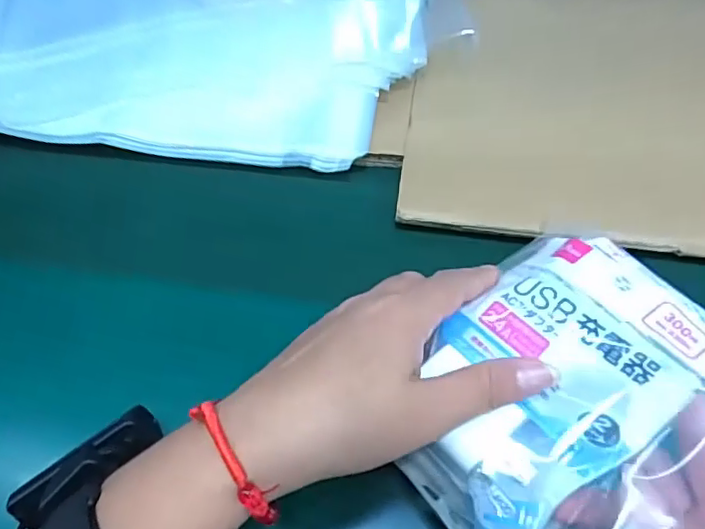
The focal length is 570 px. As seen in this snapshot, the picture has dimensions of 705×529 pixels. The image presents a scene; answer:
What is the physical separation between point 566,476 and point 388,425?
0.082 m

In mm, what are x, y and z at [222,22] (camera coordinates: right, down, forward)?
(-103, -191, 447)

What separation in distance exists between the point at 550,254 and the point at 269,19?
0.292 meters

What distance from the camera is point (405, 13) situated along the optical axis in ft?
1.448

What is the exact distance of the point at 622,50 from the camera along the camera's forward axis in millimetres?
459

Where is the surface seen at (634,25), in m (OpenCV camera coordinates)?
(0.218, -0.187, 0.477)

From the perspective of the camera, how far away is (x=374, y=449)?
21.9 centimetres

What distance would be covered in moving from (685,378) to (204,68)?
35.5 centimetres

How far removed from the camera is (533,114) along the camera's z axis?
43.0cm

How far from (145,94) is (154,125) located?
2.6cm

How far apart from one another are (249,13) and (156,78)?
0.096 m

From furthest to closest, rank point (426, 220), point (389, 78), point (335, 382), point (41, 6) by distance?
point (41, 6) > point (389, 78) > point (426, 220) > point (335, 382)

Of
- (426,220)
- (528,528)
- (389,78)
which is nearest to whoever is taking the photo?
(528,528)

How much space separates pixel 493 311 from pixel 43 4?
0.463 meters

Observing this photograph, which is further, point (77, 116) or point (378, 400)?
point (77, 116)

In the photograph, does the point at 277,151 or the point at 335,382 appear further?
the point at 277,151

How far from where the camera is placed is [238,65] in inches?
16.52

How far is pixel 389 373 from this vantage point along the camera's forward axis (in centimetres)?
22.3

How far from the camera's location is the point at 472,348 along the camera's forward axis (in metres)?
0.278

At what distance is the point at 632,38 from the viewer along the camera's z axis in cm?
46.8

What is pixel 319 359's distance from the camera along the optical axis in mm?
221

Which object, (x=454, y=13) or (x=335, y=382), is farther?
(x=454, y=13)

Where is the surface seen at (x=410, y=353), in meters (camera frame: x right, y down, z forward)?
(0.022, 0.035, 0.231)
